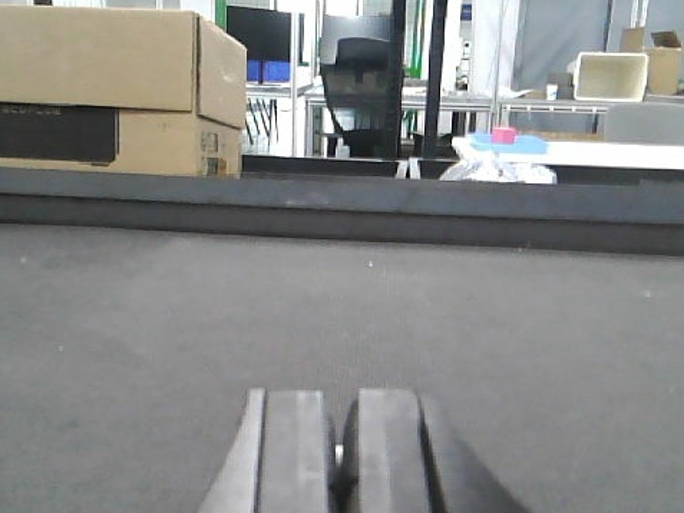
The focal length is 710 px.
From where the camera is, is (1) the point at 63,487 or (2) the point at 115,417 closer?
(1) the point at 63,487

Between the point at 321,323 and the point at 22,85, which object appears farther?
the point at 22,85

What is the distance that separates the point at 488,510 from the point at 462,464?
11mm

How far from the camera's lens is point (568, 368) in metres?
0.561

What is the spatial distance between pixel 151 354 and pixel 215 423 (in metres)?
0.124

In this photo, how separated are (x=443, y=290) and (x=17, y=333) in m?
0.401

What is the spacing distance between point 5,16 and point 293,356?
0.666 metres

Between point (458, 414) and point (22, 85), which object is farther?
point (22, 85)

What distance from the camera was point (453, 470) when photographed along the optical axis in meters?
0.095

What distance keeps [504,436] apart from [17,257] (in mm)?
604

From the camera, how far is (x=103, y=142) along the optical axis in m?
0.956

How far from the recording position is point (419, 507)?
0.293ft

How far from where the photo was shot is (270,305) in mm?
675

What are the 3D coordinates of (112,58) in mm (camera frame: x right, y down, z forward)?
(-300, -260, 927)

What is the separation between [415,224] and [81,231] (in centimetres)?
43.8

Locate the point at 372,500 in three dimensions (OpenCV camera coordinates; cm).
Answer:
(0.4, 3.1, 9.0)

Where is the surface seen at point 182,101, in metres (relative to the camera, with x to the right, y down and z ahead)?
(-0.210, -0.206, 0.934)

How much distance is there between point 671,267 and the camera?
0.836 meters

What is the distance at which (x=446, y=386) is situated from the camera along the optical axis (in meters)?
0.527

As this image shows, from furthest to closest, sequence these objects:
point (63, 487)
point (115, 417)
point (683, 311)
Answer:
point (683, 311)
point (115, 417)
point (63, 487)

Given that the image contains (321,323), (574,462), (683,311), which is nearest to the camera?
(574,462)

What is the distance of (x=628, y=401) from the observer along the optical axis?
51.2 centimetres

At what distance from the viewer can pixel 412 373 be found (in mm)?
547
